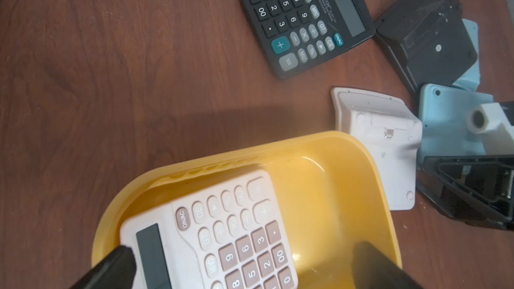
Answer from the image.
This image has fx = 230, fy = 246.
- If the image were cropped to keep only x >= width / 2, would the part of the yellow storage box at (341, 178) be cut out?
- no
- If the camera swivels sideways, in which direction, left or right, is the yellow storage box at (341, 178) lost before it is ever centred?
- left
